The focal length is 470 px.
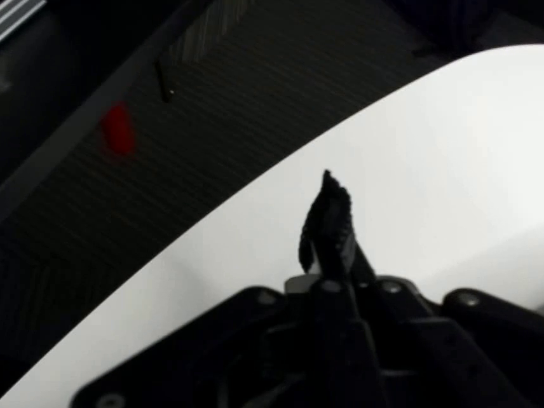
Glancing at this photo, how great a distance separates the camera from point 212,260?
10.57 inches

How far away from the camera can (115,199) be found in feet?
3.734

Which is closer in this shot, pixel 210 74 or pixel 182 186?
pixel 182 186

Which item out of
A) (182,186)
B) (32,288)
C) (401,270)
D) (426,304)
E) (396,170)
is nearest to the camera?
(426,304)

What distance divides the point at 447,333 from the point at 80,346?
0.204 m

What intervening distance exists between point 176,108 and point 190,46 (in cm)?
23.1

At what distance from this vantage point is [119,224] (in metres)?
1.108

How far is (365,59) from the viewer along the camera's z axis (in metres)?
1.392

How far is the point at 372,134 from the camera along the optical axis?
0.315m

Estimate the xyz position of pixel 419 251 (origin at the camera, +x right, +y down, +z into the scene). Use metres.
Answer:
(0.087, 0.029, 0.283)

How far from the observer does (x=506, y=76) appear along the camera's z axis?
34.6 centimetres

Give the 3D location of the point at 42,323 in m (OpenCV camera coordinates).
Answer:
(-0.503, 0.261, 0.988)

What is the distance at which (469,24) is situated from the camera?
1377 millimetres

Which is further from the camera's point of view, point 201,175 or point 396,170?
point 201,175

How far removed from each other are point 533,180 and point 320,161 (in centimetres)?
13.8

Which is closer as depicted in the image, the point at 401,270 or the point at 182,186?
the point at 401,270

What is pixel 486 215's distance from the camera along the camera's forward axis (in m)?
0.297

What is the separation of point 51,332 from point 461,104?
0.954 metres

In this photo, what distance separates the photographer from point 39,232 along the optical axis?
3.573 feet

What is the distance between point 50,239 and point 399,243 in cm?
100.2

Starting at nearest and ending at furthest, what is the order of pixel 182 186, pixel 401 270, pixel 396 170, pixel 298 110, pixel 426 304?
1. pixel 426 304
2. pixel 401 270
3. pixel 396 170
4. pixel 182 186
5. pixel 298 110

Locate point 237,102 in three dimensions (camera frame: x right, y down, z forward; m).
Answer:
(-0.097, -0.282, 1.293)

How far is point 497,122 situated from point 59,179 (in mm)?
1081
